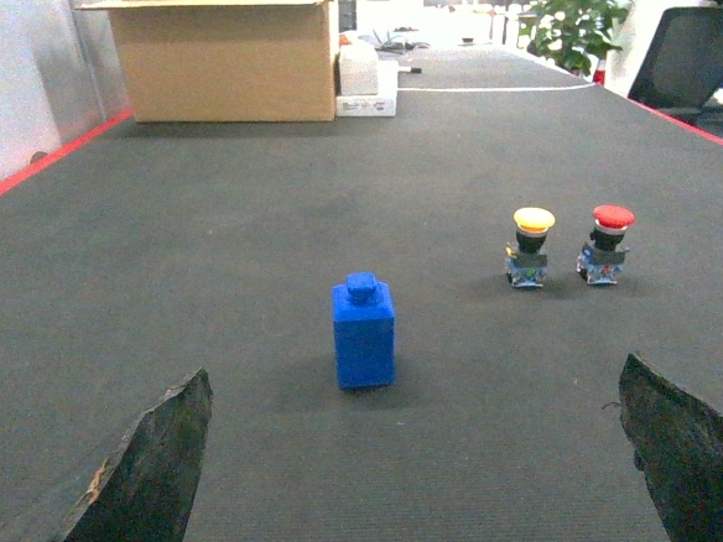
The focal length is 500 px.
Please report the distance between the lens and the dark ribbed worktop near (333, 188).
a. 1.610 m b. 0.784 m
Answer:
b. 0.784 m
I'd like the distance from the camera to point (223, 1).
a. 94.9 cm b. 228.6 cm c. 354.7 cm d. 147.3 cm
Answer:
a. 94.9 cm
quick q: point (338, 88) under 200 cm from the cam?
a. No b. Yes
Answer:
b. Yes
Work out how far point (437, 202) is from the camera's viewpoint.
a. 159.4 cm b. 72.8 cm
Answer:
b. 72.8 cm
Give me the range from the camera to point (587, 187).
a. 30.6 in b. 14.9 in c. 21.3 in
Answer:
a. 30.6 in
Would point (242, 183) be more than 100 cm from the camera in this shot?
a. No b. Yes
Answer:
a. No
